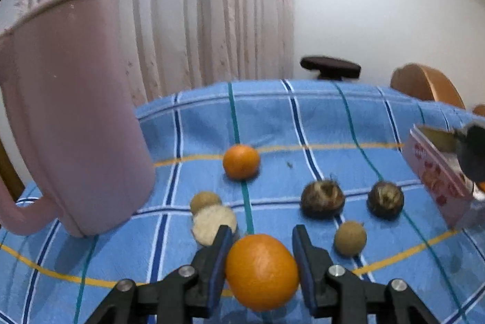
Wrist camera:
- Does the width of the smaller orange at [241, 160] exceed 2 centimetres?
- Yep.
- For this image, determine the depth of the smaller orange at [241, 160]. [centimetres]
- Roughly 20.4 centimetres.
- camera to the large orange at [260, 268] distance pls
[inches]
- Roughly 3.4 inches.
